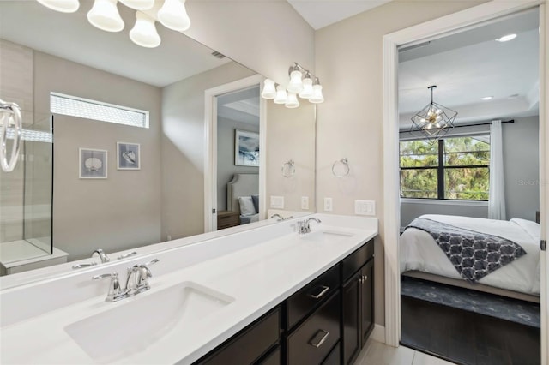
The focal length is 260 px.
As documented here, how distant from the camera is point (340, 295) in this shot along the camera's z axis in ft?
4.81

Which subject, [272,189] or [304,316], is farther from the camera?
[272,189]

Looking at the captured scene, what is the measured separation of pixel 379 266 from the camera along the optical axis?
2070mm

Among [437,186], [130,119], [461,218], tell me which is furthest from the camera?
[437,186]

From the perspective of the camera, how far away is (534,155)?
14.8 feet

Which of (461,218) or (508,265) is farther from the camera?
(461,218)

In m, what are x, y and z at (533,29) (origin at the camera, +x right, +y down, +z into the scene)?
(2.01, -1.19, 2.00)

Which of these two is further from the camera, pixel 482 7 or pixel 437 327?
pixel 437 327

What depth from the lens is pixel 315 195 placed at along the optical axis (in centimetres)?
237

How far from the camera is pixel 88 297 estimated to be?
0.92 m

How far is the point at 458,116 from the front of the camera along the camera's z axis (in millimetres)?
4906

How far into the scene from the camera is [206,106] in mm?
1456

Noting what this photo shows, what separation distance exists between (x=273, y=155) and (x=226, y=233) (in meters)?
0.77

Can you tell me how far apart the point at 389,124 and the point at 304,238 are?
1.09 meters

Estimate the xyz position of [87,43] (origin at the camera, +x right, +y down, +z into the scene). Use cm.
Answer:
(-71, -53, 98)

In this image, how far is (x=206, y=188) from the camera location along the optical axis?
4.80 feet

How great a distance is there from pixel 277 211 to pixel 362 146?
0.88 metres

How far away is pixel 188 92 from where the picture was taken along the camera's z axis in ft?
4.40

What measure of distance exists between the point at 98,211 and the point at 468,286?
11.7ft

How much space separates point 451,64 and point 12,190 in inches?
158

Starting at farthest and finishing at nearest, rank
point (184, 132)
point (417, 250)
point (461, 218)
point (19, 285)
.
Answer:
1. point (461, 218)
2. point (417, 250)
3. point (184, 132)
4. point (19, 285)

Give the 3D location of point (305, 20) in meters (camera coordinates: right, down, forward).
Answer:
(0.28, -1.44, 2.28)

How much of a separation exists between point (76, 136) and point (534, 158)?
21.0 ft
